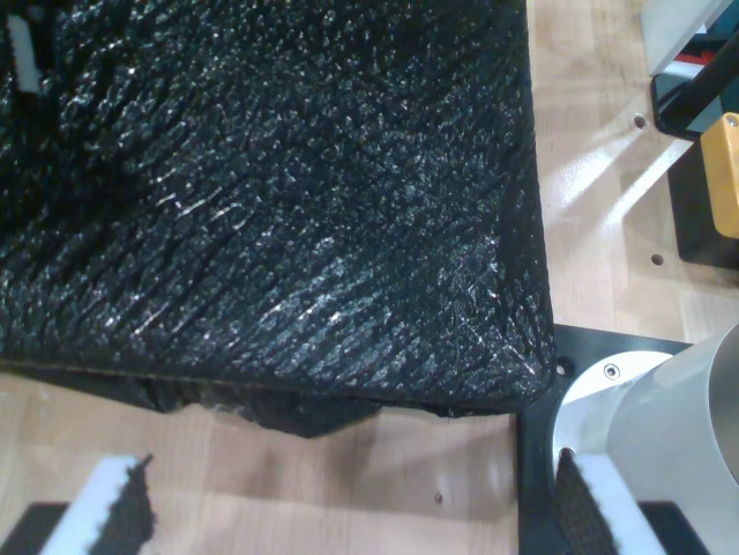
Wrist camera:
the surface at <418, 453> depth (from camera) ... 34.8 cm.
camera-to-surface at <96, 360> distance ... 24.8 cm.
camera depth of the surface at <168, 275> ... 25.8 cm.
sensor-to-surface at <14, 252> distance ... 25.3 cm.
